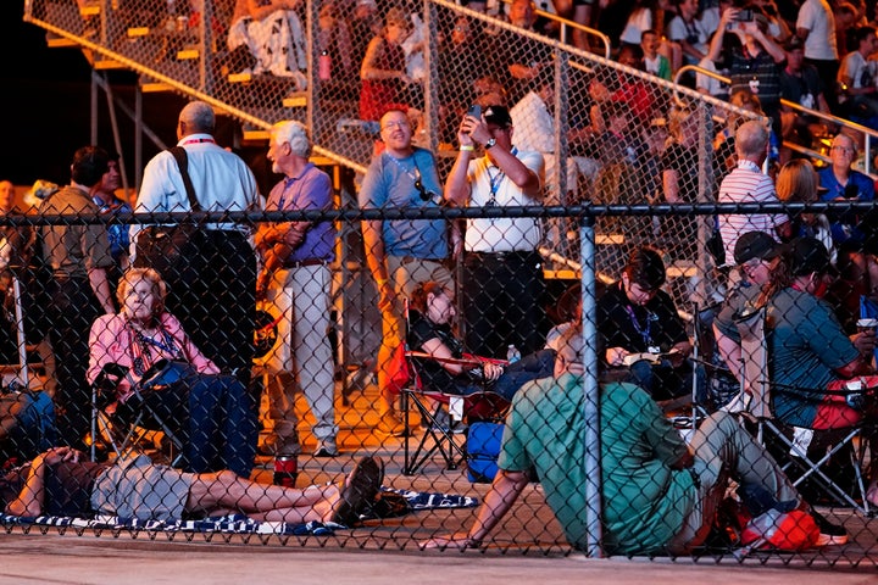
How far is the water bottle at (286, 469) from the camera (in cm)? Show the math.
Edge pixels: (286, 455), (286, 486)
Physical size: about 16.1 cm
Size in the image = 486 - 455 = 31 px
Focal length: about 3080 px
Distance from the camera = focal length * physical size / size in the image = 3080 * 16.1 / 31 = 1599.6 cm
